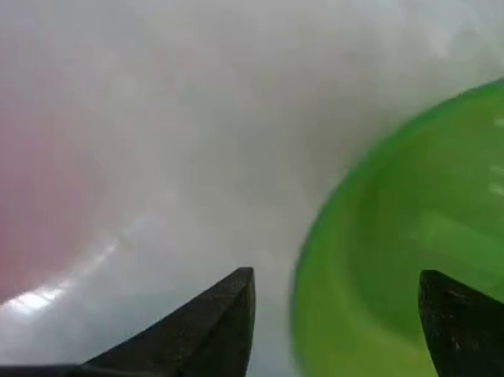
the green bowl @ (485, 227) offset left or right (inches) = 2.2 to the right
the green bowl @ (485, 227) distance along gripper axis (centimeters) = 4.3
